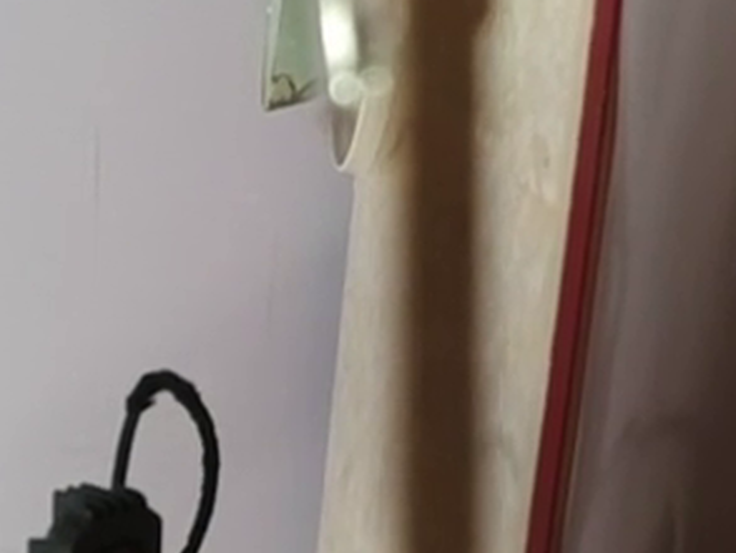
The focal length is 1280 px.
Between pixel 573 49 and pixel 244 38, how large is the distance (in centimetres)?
52.4

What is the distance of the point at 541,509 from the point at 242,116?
0.601 m

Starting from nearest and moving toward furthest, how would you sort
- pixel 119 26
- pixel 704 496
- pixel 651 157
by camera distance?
pixel 704 496
pixel 651 157
pixel 119 26

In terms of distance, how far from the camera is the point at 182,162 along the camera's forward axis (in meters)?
0.902

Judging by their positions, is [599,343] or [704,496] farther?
[599,343]

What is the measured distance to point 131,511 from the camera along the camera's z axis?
361 mm

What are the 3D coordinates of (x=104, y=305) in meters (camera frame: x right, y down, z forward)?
(-0.187, 0.020, 0.902)

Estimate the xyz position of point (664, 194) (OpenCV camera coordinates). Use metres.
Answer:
(0.067, -0.019, 0.289)

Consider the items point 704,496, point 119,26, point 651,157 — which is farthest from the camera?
point 119,26

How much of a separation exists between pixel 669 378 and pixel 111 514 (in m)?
0.166

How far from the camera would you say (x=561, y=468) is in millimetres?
339

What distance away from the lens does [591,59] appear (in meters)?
0.335

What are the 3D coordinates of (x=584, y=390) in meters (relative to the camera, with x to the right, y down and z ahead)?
(0.057, 0.030, 0.331)

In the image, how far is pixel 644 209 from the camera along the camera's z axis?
0.990ft

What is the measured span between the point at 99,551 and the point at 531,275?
0.172m

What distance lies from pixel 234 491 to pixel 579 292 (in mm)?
632

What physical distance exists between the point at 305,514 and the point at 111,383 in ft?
0.565

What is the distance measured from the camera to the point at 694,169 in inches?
10.77

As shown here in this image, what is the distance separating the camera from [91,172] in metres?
0.893

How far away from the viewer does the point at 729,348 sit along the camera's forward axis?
246 millimetres

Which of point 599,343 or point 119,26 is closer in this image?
point 599,343

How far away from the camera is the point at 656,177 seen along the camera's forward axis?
0.970ft
